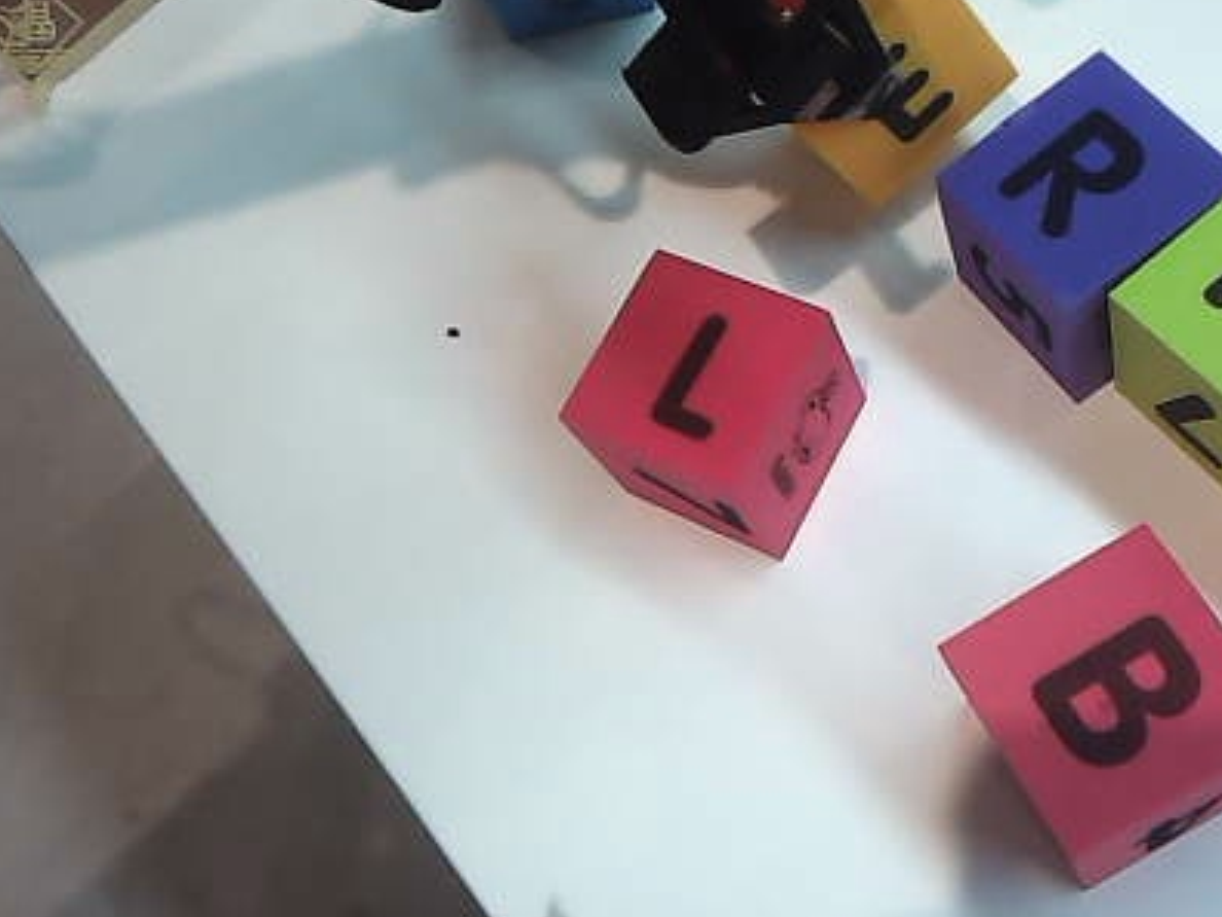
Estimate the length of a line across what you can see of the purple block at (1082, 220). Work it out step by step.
Real size ≈ 6.3 cm
Opposite edges: (994, 309), (1181, 122)
Size in pixels = √((1181 - 994)² + (309 - 122)²) = 264 px
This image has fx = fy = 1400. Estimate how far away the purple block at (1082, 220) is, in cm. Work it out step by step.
Depth = focal length × real size / size in pixels = 1400 × 6.3 / 264 = 33.4 cm
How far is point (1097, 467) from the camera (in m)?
0.350
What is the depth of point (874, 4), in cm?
33.5
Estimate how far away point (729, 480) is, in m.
0.322
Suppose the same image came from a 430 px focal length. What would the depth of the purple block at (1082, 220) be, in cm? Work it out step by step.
Depth = focal length × real size / size in pixels = 430 × 6.3 / 264 = 10.3 cm
